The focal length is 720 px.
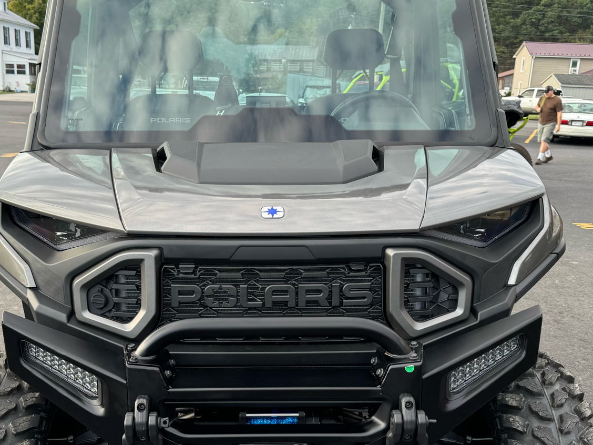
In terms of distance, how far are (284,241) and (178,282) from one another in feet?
1.07

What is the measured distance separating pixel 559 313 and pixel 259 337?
16.1 ft

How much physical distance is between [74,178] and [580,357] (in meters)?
4.19

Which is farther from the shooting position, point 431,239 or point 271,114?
point 271,114

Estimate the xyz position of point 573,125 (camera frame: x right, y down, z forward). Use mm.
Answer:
(9450, -3253, 25575)

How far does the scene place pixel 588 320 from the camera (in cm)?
614

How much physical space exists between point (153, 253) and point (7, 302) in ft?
15.1

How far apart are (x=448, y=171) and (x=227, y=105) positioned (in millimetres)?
952

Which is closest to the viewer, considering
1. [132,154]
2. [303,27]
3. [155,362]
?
[155,362]

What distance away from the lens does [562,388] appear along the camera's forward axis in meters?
2.51

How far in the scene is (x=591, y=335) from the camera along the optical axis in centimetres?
573

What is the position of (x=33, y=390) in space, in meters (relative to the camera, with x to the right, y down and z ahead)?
(-0.88, 0.56, 2.32)

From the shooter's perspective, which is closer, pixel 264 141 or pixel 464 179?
pixel 464 179

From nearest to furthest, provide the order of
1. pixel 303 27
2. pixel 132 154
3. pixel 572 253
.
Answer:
pixel 132 154, pixel 303 27, pixel 572 253

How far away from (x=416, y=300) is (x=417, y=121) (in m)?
0.99

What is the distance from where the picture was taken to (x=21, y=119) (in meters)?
29.2

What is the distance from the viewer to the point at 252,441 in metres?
2.07

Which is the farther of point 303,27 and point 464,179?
point 303,27

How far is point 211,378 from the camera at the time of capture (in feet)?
6.65

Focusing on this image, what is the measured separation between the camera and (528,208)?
7.78ft

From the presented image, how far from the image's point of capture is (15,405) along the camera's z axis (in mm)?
2296

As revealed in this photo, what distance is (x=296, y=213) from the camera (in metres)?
2.07

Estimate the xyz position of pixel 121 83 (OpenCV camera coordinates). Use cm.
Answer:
(-69, -55, 286)
